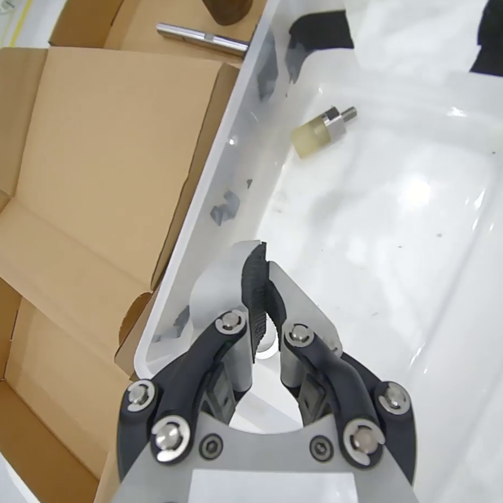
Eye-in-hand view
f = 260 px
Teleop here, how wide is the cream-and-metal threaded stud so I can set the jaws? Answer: ~2.5 cm.
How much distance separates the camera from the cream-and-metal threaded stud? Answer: ~22.2 cm.
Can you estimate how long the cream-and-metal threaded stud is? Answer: ~6.2 cm.
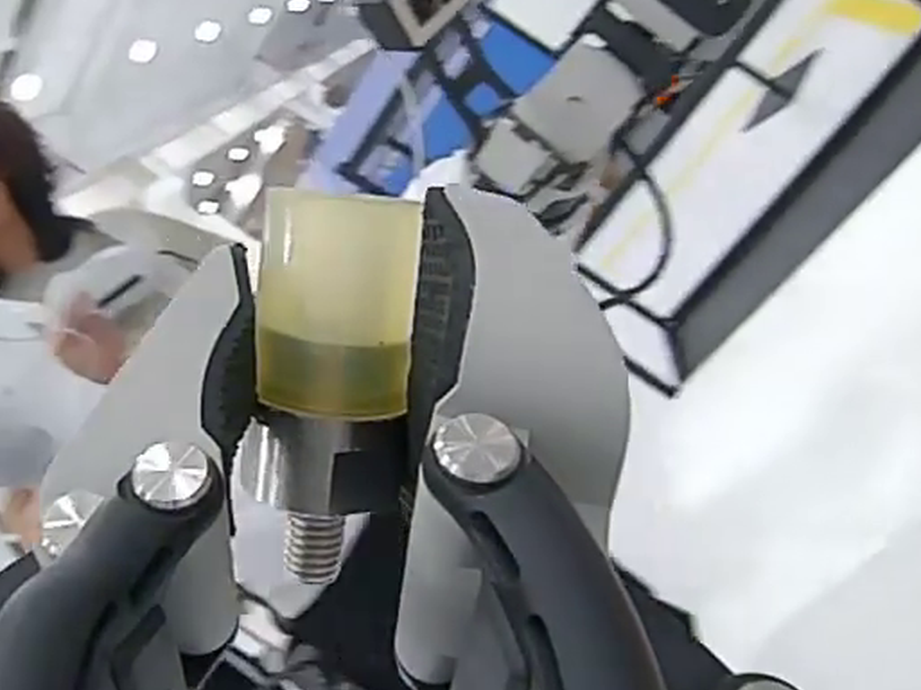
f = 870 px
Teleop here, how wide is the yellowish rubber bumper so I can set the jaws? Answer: ~2.1 cm.
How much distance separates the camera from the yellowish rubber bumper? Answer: ~11.5 cm.
